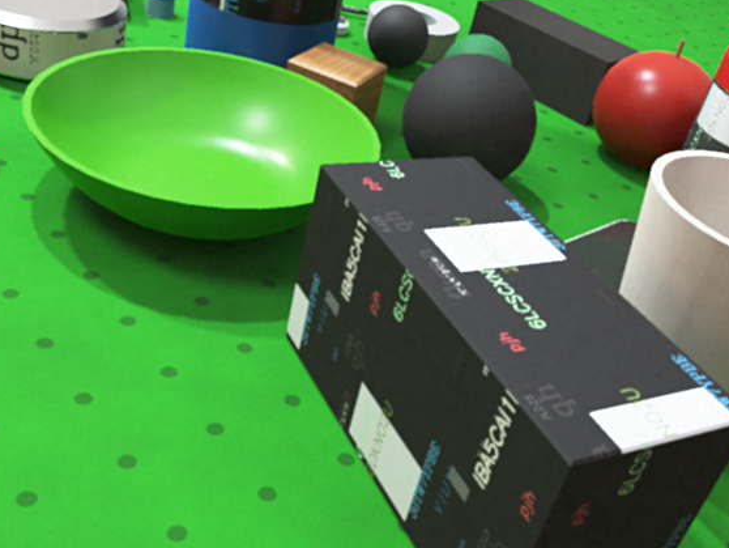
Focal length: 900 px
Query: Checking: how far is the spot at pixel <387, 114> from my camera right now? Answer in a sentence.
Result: The spot at pixel <387, 114> is at a depth of 52.1 cm.
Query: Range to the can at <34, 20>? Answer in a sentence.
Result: The camera is separated from the can at <34, 20> by 44.1 cm.
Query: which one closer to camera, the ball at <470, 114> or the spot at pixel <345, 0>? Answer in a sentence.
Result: Of the ball at <470, 114> and the spot at pixel <345, 0>, the camera is closer to the ball at <470, 114>.
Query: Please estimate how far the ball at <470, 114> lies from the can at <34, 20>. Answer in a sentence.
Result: Between the ball at <470, 114> and the can at <34, 20>, the distance is 21.8 cm.
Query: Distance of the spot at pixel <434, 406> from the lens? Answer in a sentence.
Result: From where the picture was taken, the spot at pixel <434, 406> is about 24.5 cm away.
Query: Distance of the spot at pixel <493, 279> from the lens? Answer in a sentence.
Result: The spot at pixel <493, 279> appears at a camera distance of 25.5 cm.
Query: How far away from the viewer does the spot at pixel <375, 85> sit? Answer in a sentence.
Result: The camera is separated from the spot at pixel <375, 85> by 47.1 cm.
